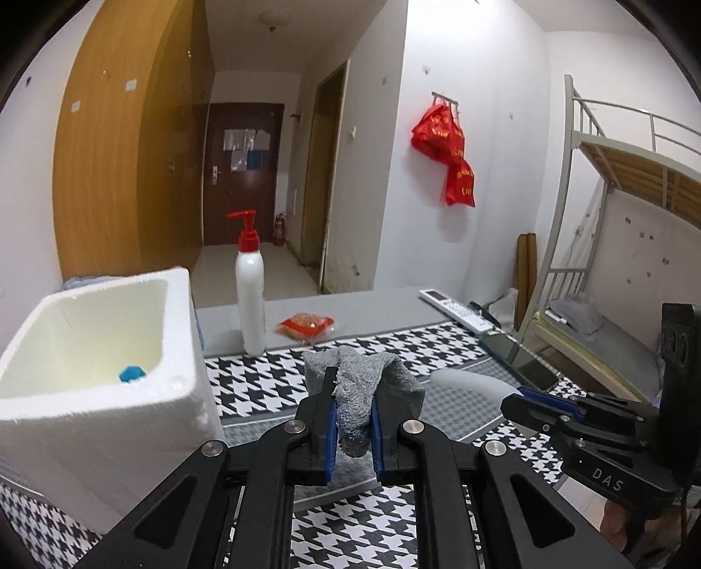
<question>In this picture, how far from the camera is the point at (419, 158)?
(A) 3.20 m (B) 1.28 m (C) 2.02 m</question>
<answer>(B)</answer>
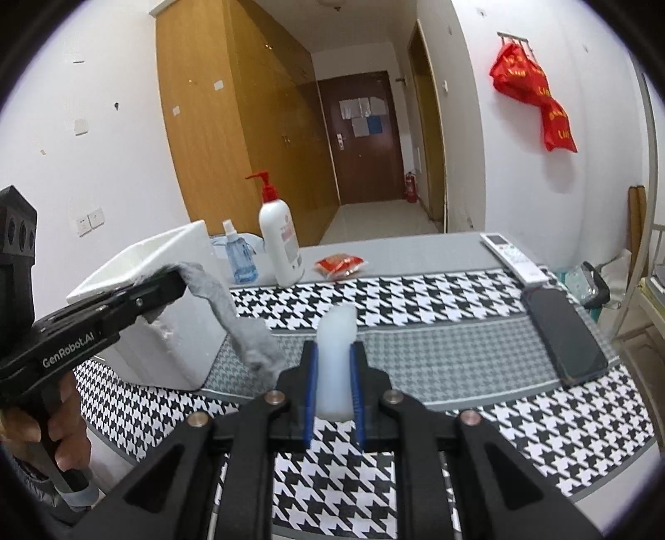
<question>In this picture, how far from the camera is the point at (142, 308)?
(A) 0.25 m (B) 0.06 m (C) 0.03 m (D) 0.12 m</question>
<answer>(D)</answer>
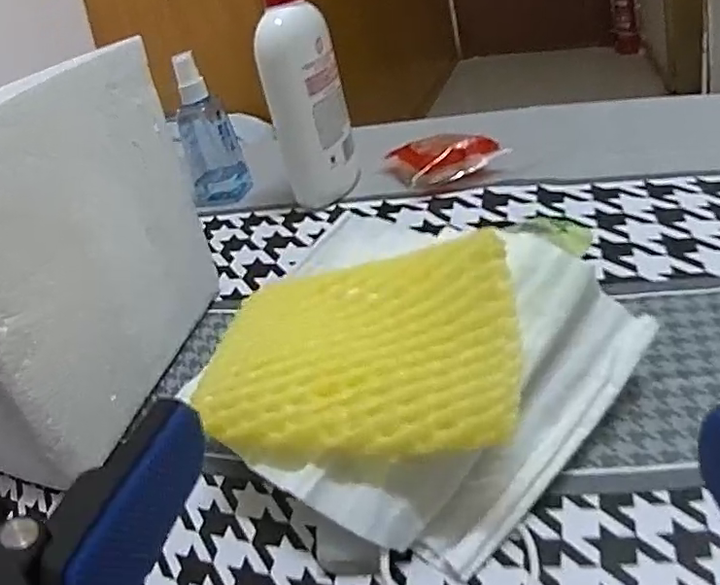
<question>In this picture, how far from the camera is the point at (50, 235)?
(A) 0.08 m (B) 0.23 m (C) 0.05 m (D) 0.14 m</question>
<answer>(B)</answer>
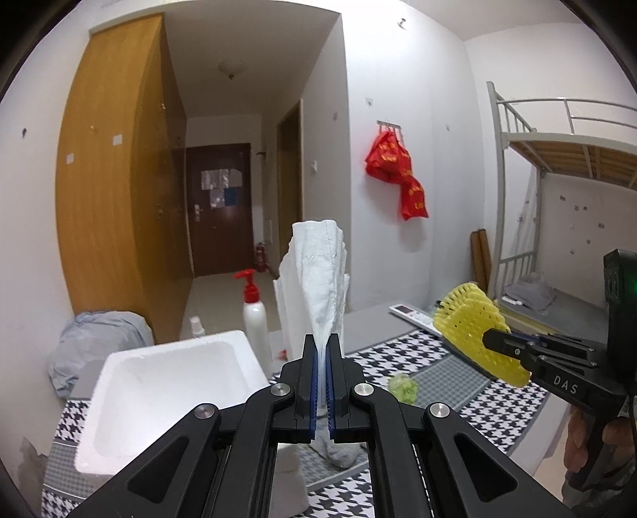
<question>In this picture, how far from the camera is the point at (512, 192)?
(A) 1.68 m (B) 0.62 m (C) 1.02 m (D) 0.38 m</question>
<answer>(A)</answer>
